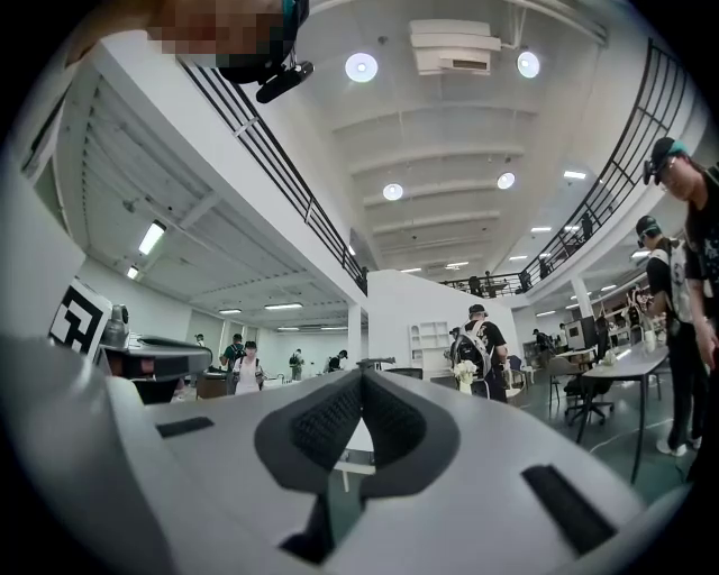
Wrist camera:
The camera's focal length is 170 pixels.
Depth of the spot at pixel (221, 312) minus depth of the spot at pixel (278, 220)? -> by 3.45 m
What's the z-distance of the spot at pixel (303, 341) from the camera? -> Estimated at 6.99 m.
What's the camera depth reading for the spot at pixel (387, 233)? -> Approximately 7.70 m.
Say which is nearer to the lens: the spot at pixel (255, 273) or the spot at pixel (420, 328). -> Closer: the spot at pixel (255, 273)
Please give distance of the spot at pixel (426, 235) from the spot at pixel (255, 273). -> My estimate is 7.33 m.
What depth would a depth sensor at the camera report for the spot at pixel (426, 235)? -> The spot at pixel (426, 235) sits about 7.71 m away.
